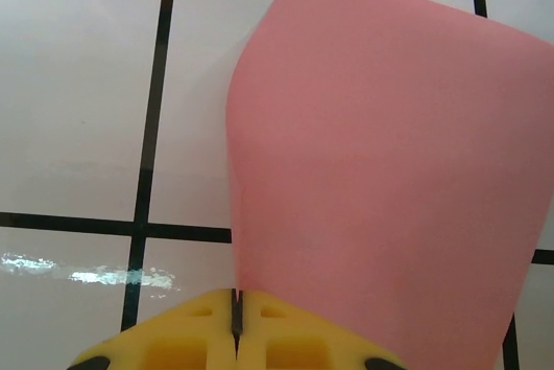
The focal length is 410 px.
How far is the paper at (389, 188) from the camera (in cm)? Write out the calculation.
Real size ≈ 9.1 cm
Edges: (228, 133), (537, 239)
Apparent size = √((537 − 228)² + (239 − 133)²) = 327 px
Distance = focal length × real size ÷ apparent size = 410 × 9.1 ÷ 327 = 11.4 cm
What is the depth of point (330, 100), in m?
0.121
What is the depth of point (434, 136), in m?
0.119
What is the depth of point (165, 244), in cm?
11.2
